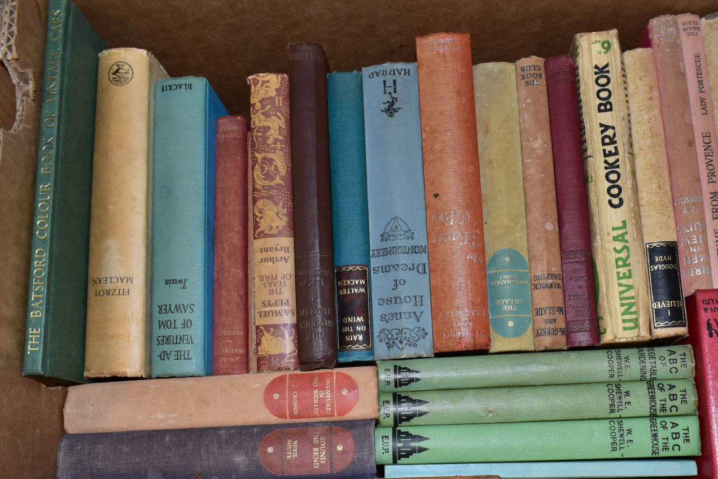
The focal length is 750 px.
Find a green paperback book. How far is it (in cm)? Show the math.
Position in the image: (539, 440)
Edges: (375, 447), (697, 434)
Size in pixels = sqrt((697 - 375)**2 + (447 - 434)**2) = 322 px
Real size ~ 20.7 cm
Depth = focal length * real size / size in pixels = 750 * 20.7 / 322 = 48.2 cm
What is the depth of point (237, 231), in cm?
52.4
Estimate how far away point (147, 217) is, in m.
0.513
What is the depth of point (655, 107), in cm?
50.9
